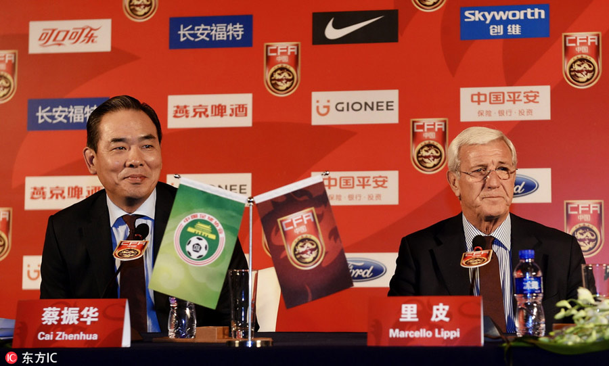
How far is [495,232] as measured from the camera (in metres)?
2.76

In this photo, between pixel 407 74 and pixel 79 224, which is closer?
pixel 79 224

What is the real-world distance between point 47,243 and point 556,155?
252 cm

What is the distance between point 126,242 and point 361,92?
2216mm

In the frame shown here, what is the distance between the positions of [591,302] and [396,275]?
4.51ft

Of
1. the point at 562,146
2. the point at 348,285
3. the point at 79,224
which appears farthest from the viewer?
the point at 562,146

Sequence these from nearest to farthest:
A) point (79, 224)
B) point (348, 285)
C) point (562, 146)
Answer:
point (348, 285)
point (79, 224)
point (562, 146)

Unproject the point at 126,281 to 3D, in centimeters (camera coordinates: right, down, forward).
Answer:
(-63, 35, 252)

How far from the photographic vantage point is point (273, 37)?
159 inches

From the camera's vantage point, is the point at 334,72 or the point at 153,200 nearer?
the point at 153,200

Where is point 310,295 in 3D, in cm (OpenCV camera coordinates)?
(1, 26, 166)

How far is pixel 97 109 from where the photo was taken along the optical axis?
2.79m

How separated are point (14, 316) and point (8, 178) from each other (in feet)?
2.63

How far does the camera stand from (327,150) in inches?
155

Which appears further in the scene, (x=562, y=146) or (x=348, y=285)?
(x=562, y=146)

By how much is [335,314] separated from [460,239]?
4.22 feet

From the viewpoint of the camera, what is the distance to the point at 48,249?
8.98ft

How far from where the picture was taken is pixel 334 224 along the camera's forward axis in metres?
1.69

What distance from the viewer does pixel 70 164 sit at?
13.6 ft

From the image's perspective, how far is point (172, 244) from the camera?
172 cm

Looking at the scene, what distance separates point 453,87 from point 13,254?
104 inches

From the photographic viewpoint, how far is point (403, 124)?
3.88 meters

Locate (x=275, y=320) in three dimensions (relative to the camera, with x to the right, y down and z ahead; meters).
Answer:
(-0.12, 0.54, 2.85)
